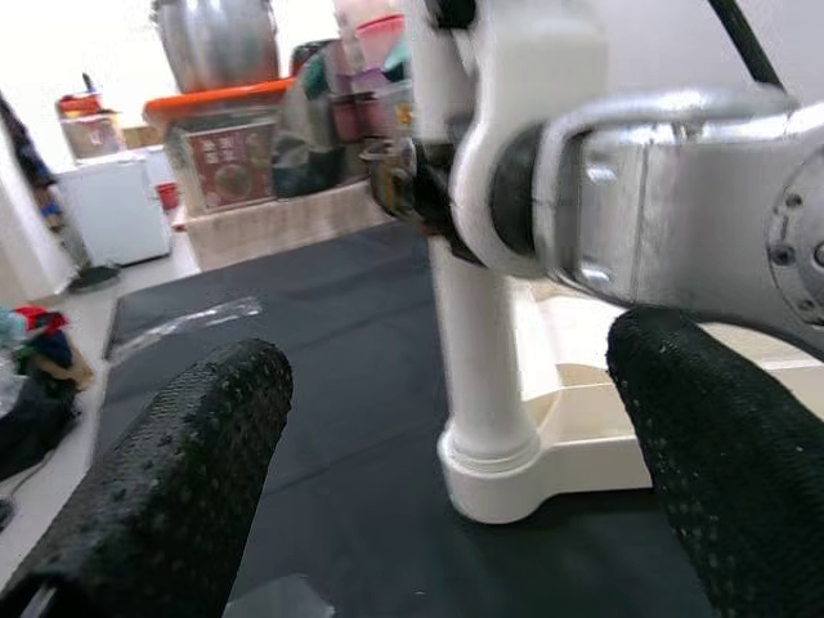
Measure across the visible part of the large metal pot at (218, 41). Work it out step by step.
True span: about 24.6 cm
Edge pixels: (164, 47), (273, 36)
Span in the image = sqrt((273 - 164)^2 + (47 - 36)^2) = 110 px
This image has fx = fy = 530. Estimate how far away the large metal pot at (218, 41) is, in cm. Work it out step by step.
Depth = focal length * true span / span in the image = 530 * 24.6 / 110 = 118.5 cm
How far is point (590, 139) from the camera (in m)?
0.135
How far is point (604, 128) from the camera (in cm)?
13.1
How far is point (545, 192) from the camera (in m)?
0.145
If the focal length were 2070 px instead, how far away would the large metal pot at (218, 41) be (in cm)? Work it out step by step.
Depth = focal length * true span / span in the image = 2070 * 24.6 / 110 = 462.9 cm
